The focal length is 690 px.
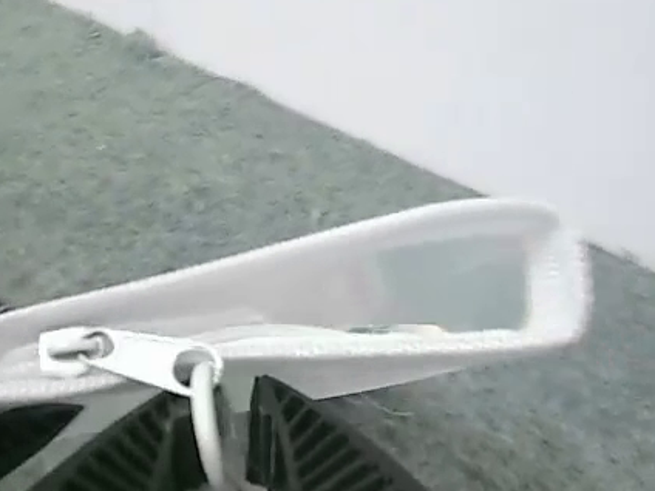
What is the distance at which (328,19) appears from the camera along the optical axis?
1.679 feet

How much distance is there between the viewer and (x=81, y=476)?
0.100m

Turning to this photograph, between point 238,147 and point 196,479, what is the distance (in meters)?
0.428

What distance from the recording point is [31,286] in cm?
37.0

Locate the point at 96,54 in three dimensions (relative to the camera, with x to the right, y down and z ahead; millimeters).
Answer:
(-196, -162, 585)

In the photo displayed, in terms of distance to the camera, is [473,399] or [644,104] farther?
[644,104]

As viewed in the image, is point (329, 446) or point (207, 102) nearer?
point (329, 446)

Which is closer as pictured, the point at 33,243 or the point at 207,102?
the point at 33,243

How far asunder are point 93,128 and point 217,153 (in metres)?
0.092

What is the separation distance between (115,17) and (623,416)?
1.623 ft

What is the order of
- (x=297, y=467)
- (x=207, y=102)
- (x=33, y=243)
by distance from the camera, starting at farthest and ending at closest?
1. (x=207, y=102)
2. (x=33, y=243)
3. (x=297, y=467)

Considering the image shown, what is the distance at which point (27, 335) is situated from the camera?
0.147m

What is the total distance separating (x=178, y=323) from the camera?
152 mm

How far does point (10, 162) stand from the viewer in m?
0.451

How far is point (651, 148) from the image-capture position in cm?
45.0

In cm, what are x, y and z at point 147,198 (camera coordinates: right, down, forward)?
(-12.0, -3.1, 45.7)

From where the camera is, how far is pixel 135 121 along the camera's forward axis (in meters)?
0.525

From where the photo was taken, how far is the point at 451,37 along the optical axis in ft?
1.563

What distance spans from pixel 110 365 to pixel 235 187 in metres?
0.358

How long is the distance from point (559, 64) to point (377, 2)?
5.05 inches

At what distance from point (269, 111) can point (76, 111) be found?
15.3 centimetres

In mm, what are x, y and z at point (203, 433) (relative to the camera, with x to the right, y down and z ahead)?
(-22, 33, 120)

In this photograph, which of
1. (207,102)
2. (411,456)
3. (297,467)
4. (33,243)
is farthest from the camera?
(207,102)
